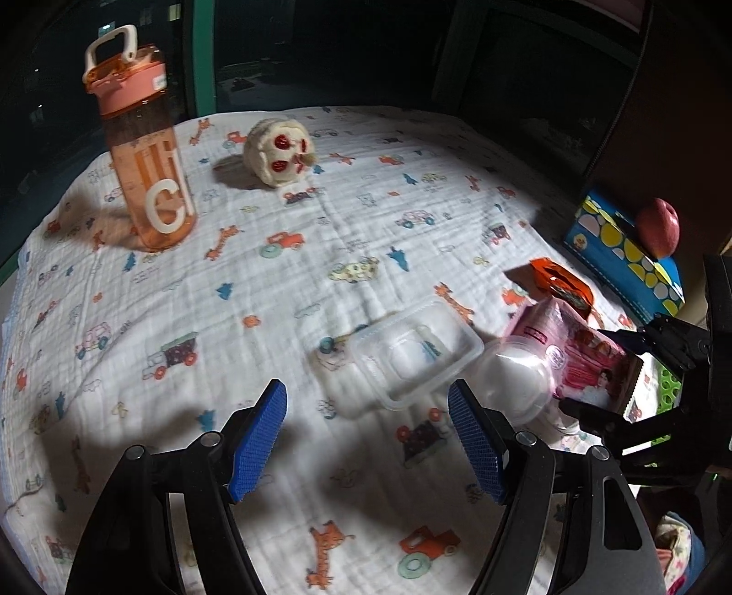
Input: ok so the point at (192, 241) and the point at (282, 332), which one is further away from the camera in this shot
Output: The point at (192, 241)
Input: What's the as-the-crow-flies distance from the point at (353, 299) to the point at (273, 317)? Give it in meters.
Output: 0.068 m
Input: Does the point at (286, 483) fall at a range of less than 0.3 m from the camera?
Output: Yes
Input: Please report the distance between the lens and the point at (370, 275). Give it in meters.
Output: 0.253 m
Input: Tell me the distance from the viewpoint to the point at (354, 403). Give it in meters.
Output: 0.186 m
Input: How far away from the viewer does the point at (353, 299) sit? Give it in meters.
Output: 0.236 m
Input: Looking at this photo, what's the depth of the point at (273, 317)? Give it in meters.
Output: 0.216 m
